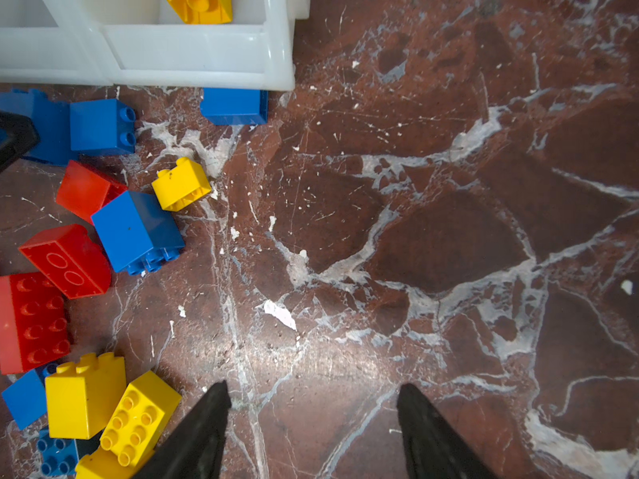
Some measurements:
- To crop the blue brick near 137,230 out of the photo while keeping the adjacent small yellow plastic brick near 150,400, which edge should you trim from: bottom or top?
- Top
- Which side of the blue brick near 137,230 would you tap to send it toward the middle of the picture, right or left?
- Left
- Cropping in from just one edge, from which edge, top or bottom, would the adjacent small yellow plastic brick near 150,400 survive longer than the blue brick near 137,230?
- Top
